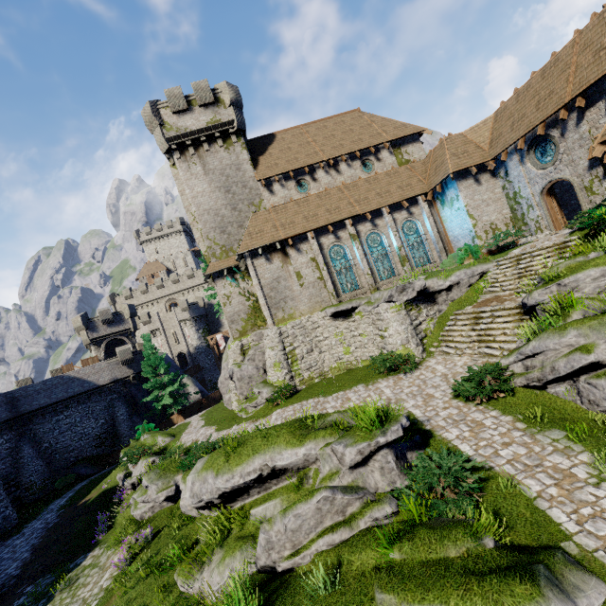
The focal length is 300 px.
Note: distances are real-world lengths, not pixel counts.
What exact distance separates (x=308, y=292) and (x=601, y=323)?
623 inches

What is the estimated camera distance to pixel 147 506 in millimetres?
15234

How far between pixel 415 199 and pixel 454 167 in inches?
142

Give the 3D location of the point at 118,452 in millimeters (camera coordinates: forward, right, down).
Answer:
(31562, -19184, 15535)

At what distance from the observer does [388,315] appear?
670 inches

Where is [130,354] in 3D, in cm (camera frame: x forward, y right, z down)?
(3569, -2035, 608)

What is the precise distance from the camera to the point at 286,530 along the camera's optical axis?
700cm

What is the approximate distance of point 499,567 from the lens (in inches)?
186

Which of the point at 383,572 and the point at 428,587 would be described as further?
the point at 383,572

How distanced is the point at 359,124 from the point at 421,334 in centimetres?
2138

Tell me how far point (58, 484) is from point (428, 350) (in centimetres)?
3590

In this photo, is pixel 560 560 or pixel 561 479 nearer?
pixel 560 560

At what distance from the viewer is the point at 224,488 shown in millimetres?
10656

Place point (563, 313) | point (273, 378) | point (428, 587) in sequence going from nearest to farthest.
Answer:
point (428, 587) < point (563, 313) < point (273, 378)

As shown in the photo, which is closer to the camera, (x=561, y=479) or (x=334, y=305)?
(x=561, y=479)

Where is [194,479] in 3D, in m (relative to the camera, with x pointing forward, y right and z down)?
(12.02, -4.30, 7.00)

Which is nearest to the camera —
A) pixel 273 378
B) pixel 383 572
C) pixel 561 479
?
pixel 383 572

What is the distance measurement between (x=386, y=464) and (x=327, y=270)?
15460mm

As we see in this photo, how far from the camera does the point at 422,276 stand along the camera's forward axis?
1928 cm

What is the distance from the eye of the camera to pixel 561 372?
8.79m

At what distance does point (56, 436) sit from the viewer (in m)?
31.4

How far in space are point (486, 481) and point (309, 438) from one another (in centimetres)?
486

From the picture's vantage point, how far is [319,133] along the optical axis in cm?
2792
